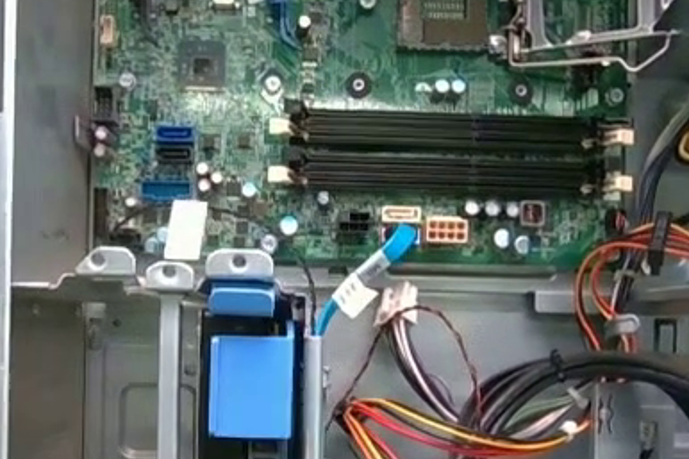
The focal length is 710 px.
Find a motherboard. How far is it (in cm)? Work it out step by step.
Pixel: (322, 65)
Opposite edges: (93, 78), (629, 78)
Size in the image = 629 - 93 = 536 px
True size ~ 24.3 cm
Distance from the camera = focal length * true size / size in the image = 710 * 24.3 / 536 = 32.2 cm
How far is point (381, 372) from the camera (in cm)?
32.9
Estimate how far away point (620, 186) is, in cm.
30.5
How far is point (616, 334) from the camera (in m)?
0.297
